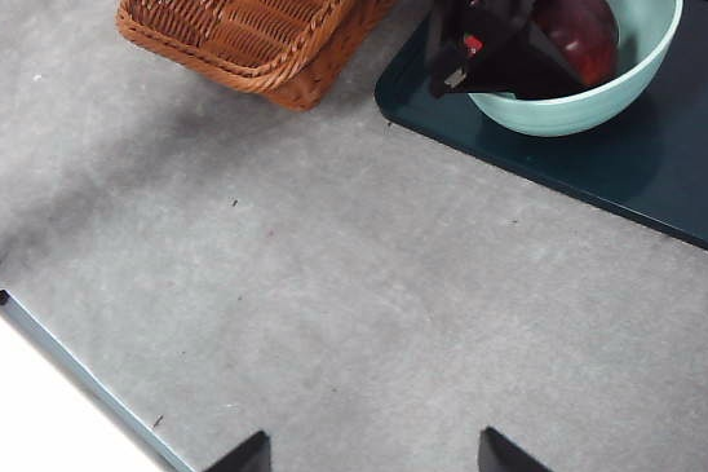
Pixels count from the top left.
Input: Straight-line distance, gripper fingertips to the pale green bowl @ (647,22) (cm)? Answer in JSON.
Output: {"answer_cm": 30.5}
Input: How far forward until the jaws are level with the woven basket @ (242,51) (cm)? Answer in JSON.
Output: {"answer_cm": 40.2}
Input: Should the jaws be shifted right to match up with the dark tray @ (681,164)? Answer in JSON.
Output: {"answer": true}
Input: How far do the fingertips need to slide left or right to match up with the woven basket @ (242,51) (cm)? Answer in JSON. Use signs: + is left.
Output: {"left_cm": 10.3}
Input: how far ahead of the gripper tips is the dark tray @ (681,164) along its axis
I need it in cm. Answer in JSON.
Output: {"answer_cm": 21.9}
